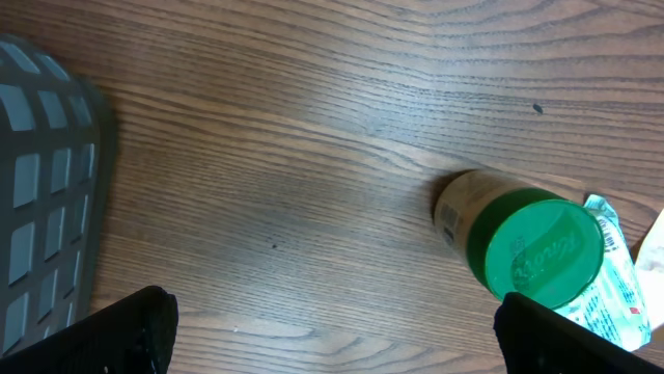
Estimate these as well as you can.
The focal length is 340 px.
If the green-lid jar were picked up and set down at the grey basket @ <54, 110>, it would have traveled across the image to the left.
The answer for where the green-lid jar is vertically in the image relative to the grey basket @ <54, 110> is down.
